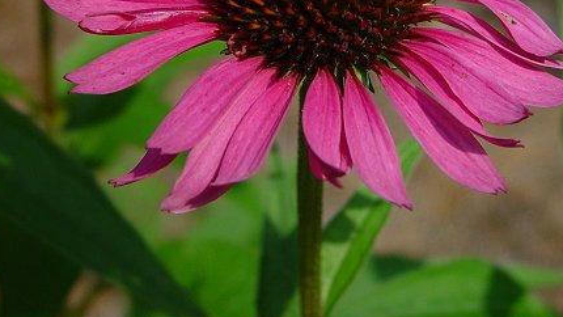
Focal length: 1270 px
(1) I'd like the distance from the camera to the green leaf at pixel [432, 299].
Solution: 24.4 cm
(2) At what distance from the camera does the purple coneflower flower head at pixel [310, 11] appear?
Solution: 19.8 cm
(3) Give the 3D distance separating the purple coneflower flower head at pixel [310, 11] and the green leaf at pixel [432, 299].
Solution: 7.5 cm
